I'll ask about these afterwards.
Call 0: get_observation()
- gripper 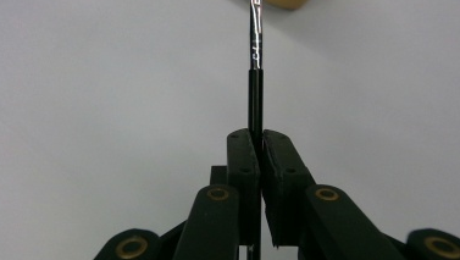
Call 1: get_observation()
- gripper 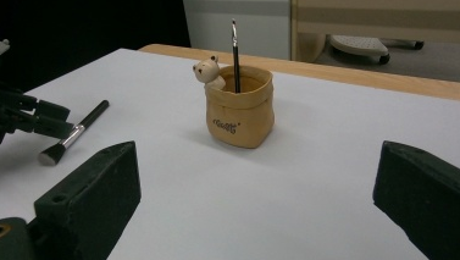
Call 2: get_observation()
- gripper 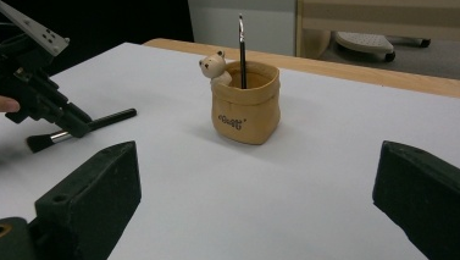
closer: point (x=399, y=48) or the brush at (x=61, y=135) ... brush at (x=61, y=135)
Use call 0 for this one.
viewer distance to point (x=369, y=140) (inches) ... 6.9
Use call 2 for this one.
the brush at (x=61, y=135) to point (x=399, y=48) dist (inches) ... 84.4
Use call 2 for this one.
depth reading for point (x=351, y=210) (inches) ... 9.1
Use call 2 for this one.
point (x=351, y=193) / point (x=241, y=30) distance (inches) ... 8.7
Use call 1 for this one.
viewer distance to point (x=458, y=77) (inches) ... 59.0
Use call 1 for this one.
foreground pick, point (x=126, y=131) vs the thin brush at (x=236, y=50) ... thin brush at (x=236, y=50)
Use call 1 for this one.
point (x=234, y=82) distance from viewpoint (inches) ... 12.6
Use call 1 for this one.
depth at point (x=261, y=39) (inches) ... 63.2
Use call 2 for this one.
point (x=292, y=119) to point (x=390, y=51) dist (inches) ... 66.9
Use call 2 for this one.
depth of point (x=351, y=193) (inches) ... 9.7
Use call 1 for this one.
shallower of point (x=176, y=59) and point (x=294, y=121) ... point (x=294, y=121)
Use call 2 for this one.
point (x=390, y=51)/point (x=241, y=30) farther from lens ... point (x=390, y=51)
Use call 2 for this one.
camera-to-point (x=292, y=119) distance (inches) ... 13.8
